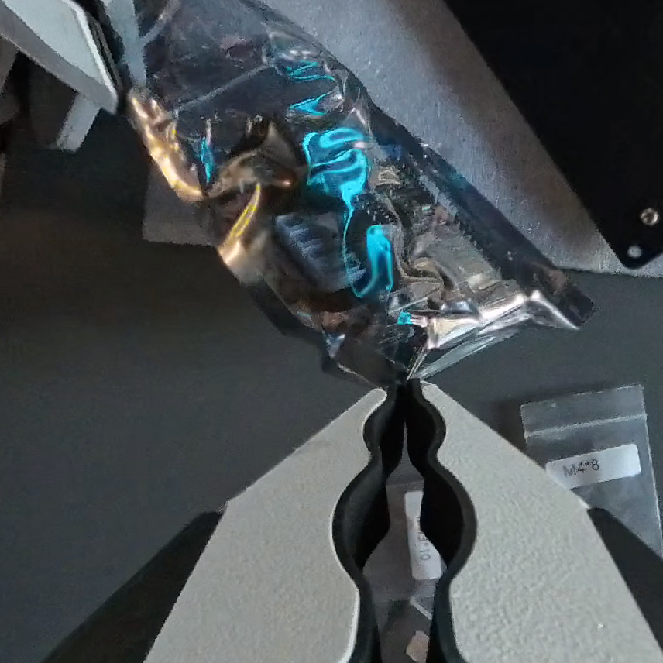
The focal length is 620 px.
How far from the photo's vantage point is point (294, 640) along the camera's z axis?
0.071 m

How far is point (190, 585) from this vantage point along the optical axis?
81 millimetres

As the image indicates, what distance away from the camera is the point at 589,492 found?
18.8 centimetres

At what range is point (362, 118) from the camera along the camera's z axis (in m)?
0.175

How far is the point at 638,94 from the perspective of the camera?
0.674 feet

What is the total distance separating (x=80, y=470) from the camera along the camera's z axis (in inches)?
9.91

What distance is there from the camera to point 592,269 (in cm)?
20.4

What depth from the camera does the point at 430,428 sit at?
0.115 metres
